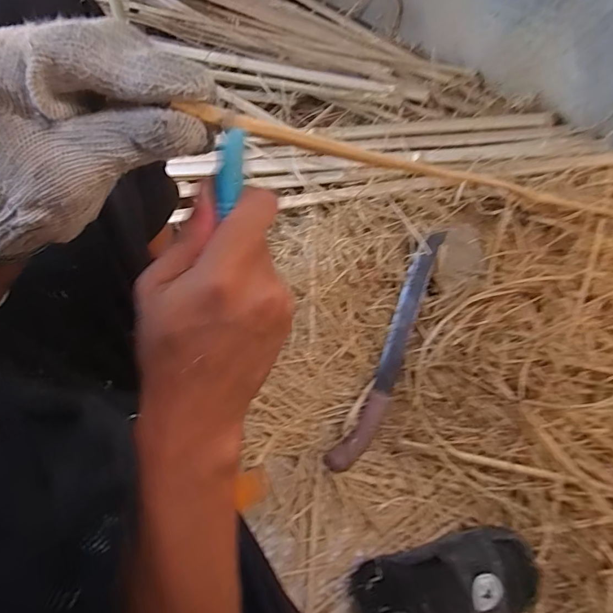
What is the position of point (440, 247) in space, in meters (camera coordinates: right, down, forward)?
(0.222, -0.108, 0.731)

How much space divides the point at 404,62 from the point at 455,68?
103 millimetres

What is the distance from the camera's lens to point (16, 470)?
0.316 meters

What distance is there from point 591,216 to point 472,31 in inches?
15.71

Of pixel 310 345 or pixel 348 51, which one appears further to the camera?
pixel 348 51

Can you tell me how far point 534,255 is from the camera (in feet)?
2.367

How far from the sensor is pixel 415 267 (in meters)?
0.735

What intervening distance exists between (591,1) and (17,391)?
0.887 meters

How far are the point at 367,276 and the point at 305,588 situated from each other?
471 mm

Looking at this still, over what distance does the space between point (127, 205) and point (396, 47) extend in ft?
2.480

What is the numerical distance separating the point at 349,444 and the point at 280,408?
4.71 inches

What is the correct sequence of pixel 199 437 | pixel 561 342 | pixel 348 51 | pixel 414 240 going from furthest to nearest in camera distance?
pixel 348 51 → pixel 414 240 → pixel 561 342 → pixel 199 437

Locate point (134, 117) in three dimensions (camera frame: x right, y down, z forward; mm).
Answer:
(-70, -77, 155)

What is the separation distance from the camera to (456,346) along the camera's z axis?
2.284 ft

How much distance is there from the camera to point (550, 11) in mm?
646

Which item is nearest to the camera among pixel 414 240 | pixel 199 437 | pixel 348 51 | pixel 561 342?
pixel 199 437

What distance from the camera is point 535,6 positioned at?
25.53 inches

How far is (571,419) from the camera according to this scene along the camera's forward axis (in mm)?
654

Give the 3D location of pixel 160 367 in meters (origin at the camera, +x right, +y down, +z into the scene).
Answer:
(-0.071, 0.027, 0.208)

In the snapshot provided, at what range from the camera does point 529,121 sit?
0.809 m

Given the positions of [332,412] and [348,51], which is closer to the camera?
[332,412]

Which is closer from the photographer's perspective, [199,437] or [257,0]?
[199,437]

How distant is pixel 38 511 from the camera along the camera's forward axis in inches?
12.28
